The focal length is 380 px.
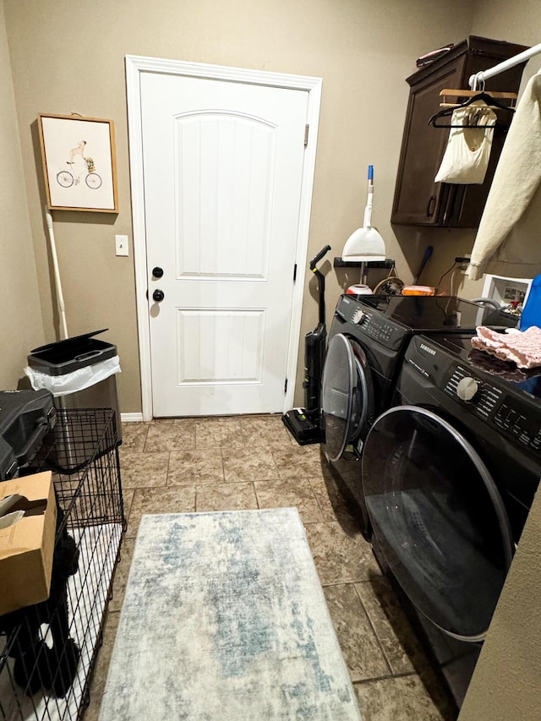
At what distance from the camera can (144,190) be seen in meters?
2.19

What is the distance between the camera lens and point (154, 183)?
2.19 m

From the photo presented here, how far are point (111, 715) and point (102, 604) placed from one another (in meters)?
0.35

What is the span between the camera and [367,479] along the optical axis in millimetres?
1456

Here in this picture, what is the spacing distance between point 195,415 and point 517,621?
7.56 ft

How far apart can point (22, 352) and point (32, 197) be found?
856 millimetres

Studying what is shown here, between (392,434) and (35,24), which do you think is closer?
(392,434)

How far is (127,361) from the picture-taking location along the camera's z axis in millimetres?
2494

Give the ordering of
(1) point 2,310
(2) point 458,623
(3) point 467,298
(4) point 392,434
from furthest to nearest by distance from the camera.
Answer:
(3) point 467,298, (1) point 2,310, (4) point 392,434, (2) point 458,623

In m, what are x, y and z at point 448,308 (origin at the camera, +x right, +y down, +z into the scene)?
(0.80, -0.23, 1.72)

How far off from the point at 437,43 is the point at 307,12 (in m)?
0.79

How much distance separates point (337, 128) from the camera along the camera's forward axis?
2.26 meters

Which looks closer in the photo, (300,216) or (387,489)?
(387,489)

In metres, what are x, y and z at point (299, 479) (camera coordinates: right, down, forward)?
(0.16, 0.66, 2.11)

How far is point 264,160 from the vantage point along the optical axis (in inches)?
88.8

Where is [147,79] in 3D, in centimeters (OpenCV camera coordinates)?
(-65, -149, 202)

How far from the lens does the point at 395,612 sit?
142 centimetres

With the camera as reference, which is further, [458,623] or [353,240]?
[353,240]

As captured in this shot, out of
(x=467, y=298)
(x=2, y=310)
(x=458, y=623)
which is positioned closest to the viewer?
(x=458, y=623)

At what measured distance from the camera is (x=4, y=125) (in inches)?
73.1

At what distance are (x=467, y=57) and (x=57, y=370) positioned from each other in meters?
2.44

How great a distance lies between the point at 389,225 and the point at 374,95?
73 centimetres

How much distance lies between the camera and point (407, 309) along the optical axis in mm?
1648
